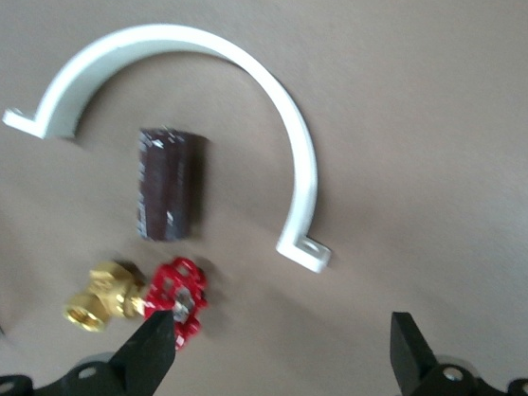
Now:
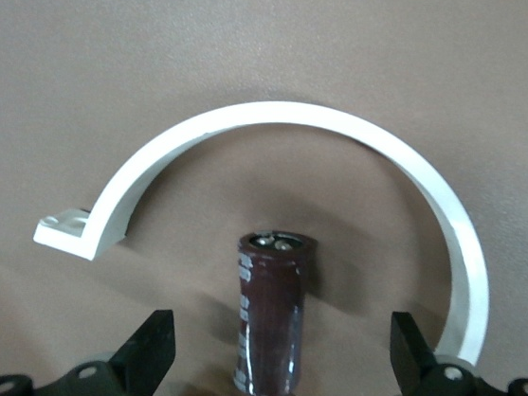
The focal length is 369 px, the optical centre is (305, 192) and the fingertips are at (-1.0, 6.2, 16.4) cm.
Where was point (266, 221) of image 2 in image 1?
[174, 124]
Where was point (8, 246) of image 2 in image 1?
out of view
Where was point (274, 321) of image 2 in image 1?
[161, 182]
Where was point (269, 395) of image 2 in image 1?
[158, 237]
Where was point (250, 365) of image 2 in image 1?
[145, 216]
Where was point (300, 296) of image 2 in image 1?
[181, 165]
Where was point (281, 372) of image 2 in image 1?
[166, 222]
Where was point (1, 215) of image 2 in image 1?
out of view
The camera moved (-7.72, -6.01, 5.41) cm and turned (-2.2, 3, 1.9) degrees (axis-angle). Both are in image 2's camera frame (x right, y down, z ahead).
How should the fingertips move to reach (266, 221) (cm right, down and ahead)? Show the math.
Same point in image 1: (174, 124)
Lens distortion: small
With the camera's turn undone = (174, 124) rotated by (2.2, -3, -1.9) degrees = (148, 113)
Shift in x = 148 - 266 = -118 px
Pixels from centre = 148 - 305 = -157 px
Depth = (focal length · move right - pixels from centre · move ahead) / shift = (369 · (-7.72) - (-157) · 5.41) / (-118) = (-2848.68 - (-849.37)) / (-118) = -1999.31 / (-118) = 16.9 cm
Right of the camera = (x - centre x) · depth / focal length = (266 - 305) · 16.9 / 369 = -1.8 cm
Down from the camera = (y - centre y) · depth / focal length = (221 - 192) · 16.9 / 369 = 1.3 cm
Offset = (right, down, depth) - fingertips = (-1.8, 1.3, 16.9) - (-1.0, 6.2, 16.4) = (-0.8, -4.9, 0.5) cm
Between the fingers? no
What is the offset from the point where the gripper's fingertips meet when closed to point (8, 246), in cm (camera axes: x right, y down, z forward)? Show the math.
Same point in image 1: out of view, so can't triangulate
Estimated depth ≈ 17.2 cm
Right of the camera ≈ -14.0 cm
Down from the camera ≈ 2.6 cm
Offset = (right, down, depth) - fingertips = (-14.0, 2.6, 17.2) - (-1.0, 6.2, 16.4) = (-13.0, -3.6, 0.8) cm
Between the fingers? no
